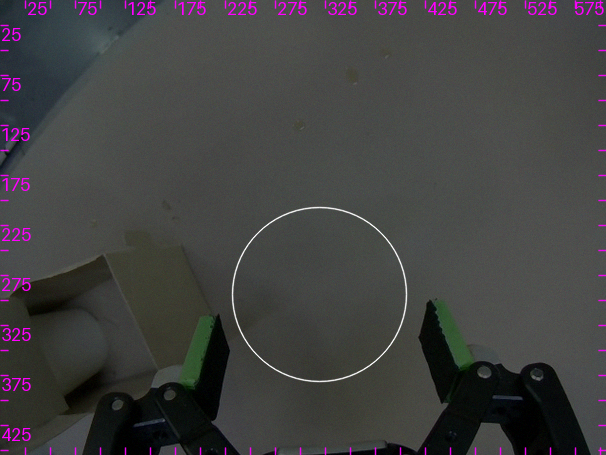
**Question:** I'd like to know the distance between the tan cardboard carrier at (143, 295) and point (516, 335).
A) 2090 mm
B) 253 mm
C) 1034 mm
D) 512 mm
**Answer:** B) 253 mm

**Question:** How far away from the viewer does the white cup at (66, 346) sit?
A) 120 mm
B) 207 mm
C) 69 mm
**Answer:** B) 207 mm

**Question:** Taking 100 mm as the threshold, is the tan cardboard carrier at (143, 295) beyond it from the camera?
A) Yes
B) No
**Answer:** A) Yes

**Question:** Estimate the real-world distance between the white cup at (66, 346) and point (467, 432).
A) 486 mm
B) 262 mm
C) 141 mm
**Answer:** B) 262 mm

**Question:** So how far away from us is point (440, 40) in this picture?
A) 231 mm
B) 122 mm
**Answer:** A) 231 mm

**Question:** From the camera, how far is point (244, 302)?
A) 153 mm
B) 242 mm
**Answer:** B) 242 mm

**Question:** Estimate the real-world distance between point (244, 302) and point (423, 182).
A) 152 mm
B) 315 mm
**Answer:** A) 152 mm

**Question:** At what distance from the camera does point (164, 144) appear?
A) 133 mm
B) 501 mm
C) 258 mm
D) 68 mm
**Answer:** C) 258 mm

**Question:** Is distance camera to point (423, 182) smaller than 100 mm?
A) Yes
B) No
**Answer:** B) No

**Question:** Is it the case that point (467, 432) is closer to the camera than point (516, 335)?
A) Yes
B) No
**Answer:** A) Yes

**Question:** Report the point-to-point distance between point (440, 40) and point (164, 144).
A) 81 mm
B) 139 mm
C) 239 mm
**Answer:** C) 239 mm

